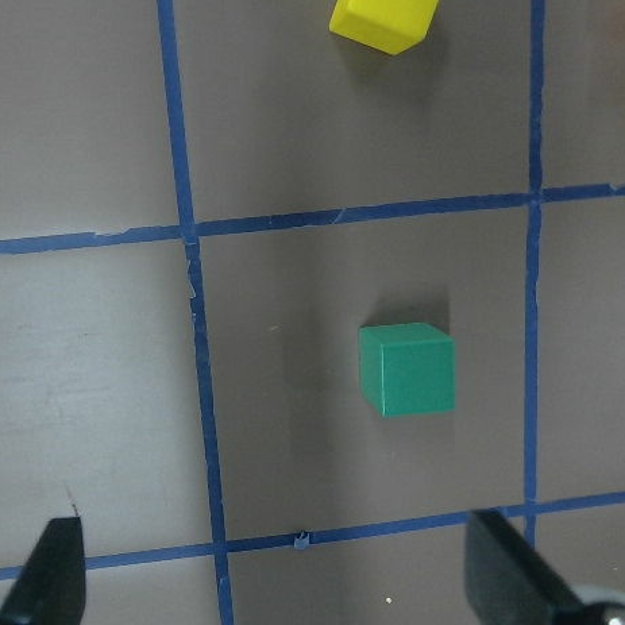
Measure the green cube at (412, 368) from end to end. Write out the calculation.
Actual span ≈ 6.4 cm
Endpoints: (359, 371), (453, 367)
Span in pixels = sqrt((453 - 359)^2 + (371 - 367)^2) = 94 px
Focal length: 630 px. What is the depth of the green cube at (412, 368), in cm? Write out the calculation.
Distance = focal length * actual span / span in pixels = 630 * 6.4 / 94 = 42.9 cm
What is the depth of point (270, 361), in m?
0.444
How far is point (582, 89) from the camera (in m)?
0.423
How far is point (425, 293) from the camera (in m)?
0.443
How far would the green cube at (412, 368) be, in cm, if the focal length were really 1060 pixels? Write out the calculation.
Distance = focal length * actual span / span in pixels = 1060 * 6.4 / 94 = 72.2 cm
